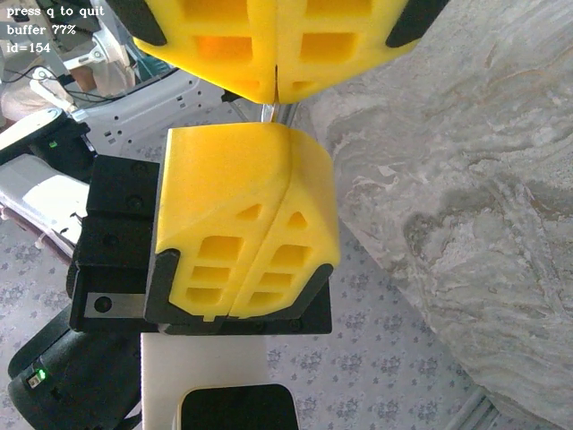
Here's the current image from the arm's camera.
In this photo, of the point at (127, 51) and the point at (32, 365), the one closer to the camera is the point at (32, 365).
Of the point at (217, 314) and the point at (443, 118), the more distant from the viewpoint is the point at (443, 118).
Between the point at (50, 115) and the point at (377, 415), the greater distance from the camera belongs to the point at (377, 415).
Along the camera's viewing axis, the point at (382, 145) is 529 mm out.
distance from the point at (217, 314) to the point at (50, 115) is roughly 410 mm
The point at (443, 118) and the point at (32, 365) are 444 mm apart.
